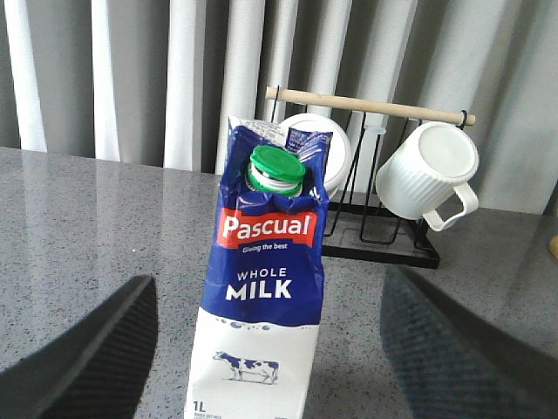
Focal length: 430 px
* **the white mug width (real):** 9.9 cm
